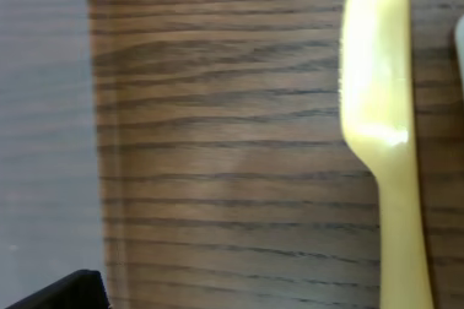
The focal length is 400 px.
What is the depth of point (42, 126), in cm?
16.0
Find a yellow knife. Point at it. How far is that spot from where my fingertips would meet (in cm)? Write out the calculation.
Where the fingertips would meet: pixel (288, 286), depth ≈ 9.5 cm
Yellow knife: pixel (376, 82), depth ≈ 12.4 cm
Forward = object depth − fingertip depth = 12.4 − 9.5 = 2.9 cm
Right of the fingertips ≈ 2.7 cm
Down from the fingertips ≈ -5.3 cm
Straight-line distance = √(forward² + right² + down²) = √(2.9² + 2.7² + (-5.3)²) = 6.6 cm
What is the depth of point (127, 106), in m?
0.148
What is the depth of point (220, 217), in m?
0.147
